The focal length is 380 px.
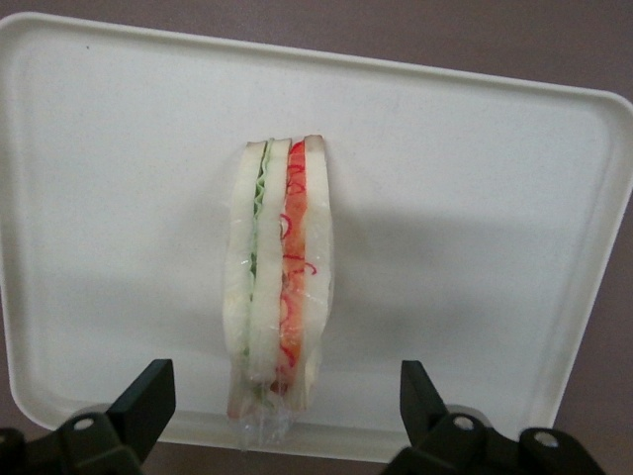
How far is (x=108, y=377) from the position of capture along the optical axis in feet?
0.89

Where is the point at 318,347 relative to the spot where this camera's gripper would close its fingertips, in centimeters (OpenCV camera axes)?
(1.2, -0.6, 0.5)

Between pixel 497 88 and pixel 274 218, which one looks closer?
pixel 274 218

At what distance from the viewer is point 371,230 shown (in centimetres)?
24.3

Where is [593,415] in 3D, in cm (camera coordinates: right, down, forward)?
(20.2, 12.7, 28.0)

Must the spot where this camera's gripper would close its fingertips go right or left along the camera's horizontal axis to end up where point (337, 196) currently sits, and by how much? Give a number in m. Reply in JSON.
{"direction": "right", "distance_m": 0.024}

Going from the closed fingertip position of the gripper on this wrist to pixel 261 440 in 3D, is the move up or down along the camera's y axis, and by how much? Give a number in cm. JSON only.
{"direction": "down", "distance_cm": 8.8}

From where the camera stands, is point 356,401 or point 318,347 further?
point 356,401

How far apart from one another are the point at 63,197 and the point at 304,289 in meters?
0.17

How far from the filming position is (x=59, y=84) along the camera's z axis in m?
0.22

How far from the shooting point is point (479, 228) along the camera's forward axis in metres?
0.24

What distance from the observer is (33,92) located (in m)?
0.22

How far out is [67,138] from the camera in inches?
8.99

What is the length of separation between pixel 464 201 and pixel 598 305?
121 mm

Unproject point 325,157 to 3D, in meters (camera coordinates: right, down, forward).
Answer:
(0.004, -0.051, 0.232)

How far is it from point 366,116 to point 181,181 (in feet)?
0.39

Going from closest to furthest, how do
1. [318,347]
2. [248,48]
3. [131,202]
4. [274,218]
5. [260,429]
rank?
1. [318,347]
2. [274,218]
3. [248,48]
4. [131,202]
5. [260,429]

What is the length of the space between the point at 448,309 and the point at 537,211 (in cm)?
8.4

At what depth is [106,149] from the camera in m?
0.23

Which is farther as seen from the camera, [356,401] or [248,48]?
[356,401]

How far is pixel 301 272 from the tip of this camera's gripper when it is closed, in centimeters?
4.1

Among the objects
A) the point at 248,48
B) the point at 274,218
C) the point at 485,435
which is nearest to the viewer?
the point at 485,435

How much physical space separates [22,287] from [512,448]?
0.29 m

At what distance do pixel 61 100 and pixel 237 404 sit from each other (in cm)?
20.0

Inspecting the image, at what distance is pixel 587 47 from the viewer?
0.22m

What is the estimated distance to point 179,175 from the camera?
0.769 feet

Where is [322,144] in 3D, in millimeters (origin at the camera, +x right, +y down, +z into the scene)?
(2, -57, 225)
